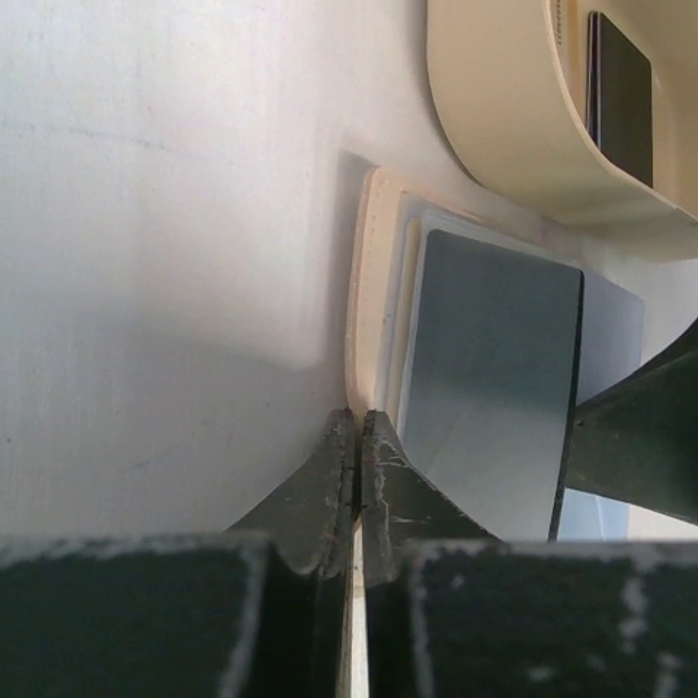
- Determine whether the gripper is lined up with the tan tray seen at (x=505, y=131) to a tolerance of 1.2in. (Y/N)
= N
- Is the tan tray seen at (x=505, y=131) still farther away than 7in along the line the tool tip is pointing? (Y/N)
= N
